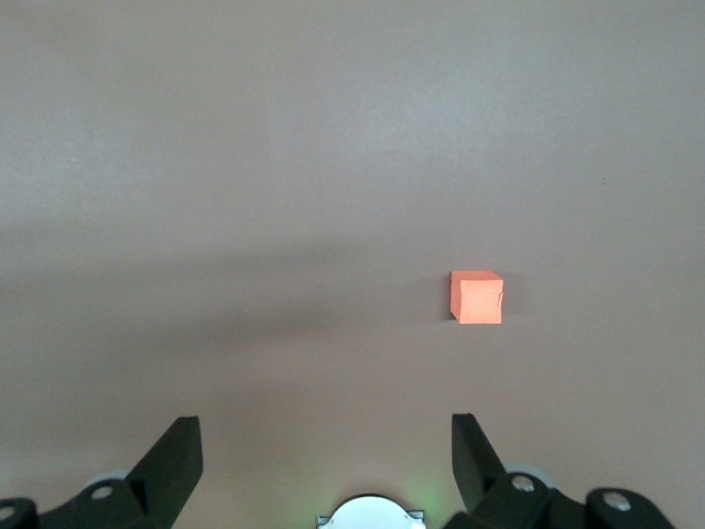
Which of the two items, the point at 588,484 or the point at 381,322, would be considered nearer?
the point at 381,322

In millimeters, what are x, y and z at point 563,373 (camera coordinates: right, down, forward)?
(332, 170, 676)

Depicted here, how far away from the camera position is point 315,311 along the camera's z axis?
667mm

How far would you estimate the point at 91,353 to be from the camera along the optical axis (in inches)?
27.32

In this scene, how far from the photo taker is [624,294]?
0.646m

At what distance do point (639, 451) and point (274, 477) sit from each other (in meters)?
0.614

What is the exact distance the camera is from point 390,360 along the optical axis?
2.232 ft

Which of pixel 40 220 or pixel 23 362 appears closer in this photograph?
pixel 40 220

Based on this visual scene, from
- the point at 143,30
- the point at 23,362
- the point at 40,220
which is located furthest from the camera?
the point at 23,362

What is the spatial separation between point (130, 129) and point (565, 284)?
689 mm

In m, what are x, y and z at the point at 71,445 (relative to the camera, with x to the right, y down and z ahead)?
(-0.493, 0.311, 0.732)

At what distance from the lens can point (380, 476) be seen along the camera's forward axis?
72.5 centimetres

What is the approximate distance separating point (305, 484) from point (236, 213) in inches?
18.71

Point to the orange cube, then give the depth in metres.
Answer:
(478,298), 0.591 metres

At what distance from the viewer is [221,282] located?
662mm

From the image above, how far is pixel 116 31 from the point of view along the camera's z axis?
591mm

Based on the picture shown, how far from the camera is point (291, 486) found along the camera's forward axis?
2.411ft

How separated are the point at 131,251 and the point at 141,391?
237 mm
